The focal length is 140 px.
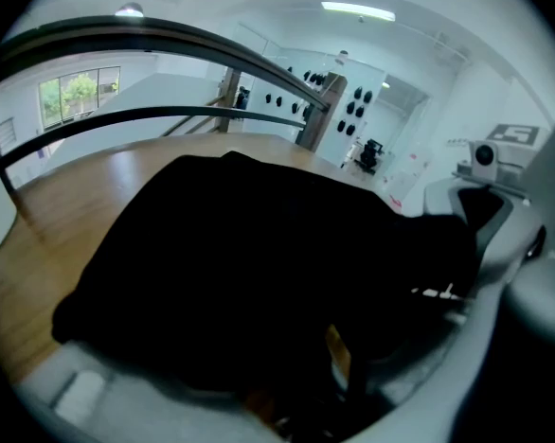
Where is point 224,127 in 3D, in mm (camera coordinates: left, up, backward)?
(769, 1349, -1749)

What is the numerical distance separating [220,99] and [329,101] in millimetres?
1480

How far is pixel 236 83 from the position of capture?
4.512 feet

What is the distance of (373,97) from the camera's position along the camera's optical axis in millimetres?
1840

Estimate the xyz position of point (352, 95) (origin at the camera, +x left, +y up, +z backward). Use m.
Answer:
(-1.493, 2.504, -2.015)

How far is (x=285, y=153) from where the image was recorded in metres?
0.41

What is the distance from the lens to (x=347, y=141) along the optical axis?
2583 millimetres

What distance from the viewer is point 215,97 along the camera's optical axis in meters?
1.41

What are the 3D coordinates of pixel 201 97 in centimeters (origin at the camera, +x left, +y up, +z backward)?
(95.5, 150.2, -127.8)

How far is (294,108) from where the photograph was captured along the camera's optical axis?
2.66m

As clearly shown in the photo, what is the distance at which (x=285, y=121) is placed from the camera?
0.72 m

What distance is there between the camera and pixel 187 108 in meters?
0.32

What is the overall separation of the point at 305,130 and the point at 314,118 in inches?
6.30

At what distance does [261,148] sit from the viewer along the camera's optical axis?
38.5 cm
